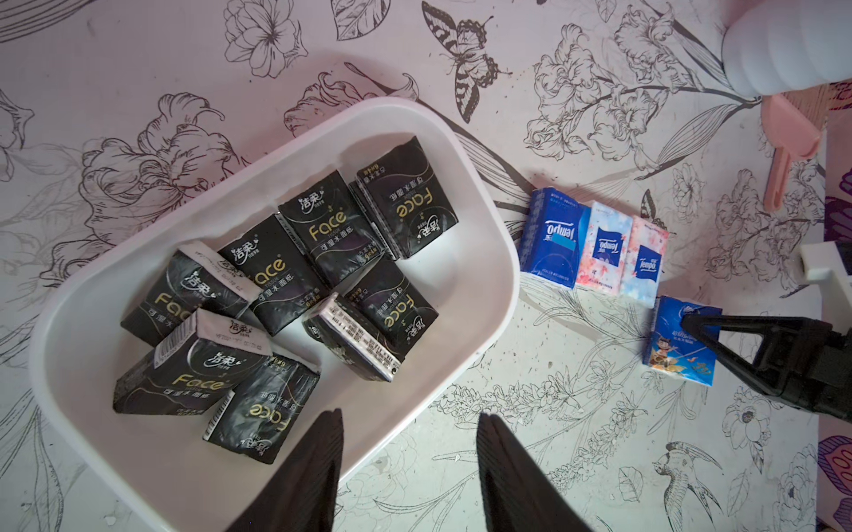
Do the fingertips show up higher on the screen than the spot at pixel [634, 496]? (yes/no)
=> Yes.
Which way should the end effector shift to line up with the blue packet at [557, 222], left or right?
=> Confirmed: right.
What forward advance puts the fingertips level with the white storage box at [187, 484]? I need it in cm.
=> 3.1 cm or so.
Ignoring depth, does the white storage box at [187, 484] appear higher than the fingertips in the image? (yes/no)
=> No.
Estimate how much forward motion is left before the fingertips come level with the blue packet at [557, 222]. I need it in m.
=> About 0.176 m along the axis.
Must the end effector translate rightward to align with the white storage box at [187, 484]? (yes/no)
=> no
